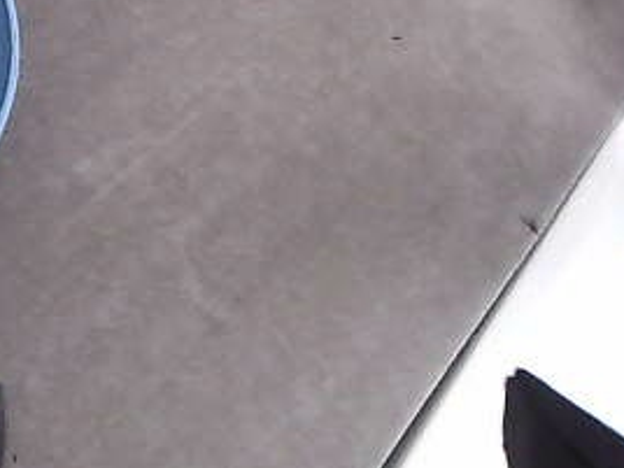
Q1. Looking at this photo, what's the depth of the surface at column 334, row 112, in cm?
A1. I'd estimate 46.0 centimetres.

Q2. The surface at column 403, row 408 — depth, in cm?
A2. I'd estimate 41.8 centimetres.

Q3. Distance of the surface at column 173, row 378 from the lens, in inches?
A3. Approximately 14.9 inches.

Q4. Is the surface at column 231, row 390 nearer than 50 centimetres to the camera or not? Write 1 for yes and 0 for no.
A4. 1

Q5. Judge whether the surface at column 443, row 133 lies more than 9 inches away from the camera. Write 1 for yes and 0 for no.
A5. 1

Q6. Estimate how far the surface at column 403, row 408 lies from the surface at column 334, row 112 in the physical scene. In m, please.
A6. They're about 0.130 metres apart.

